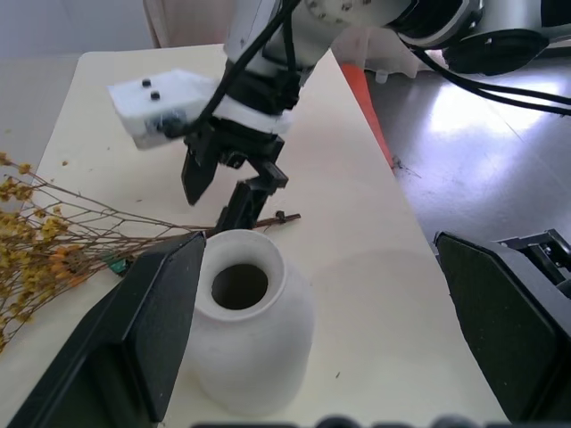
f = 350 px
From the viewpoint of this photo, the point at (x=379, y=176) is 39.5 centimetres away.
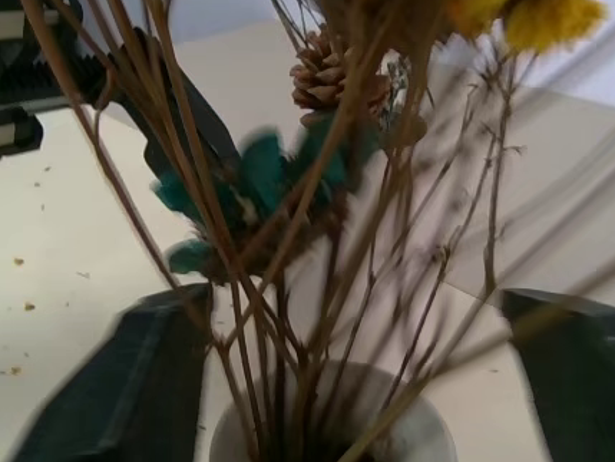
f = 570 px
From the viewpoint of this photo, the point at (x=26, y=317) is 33.7 centimetres away.
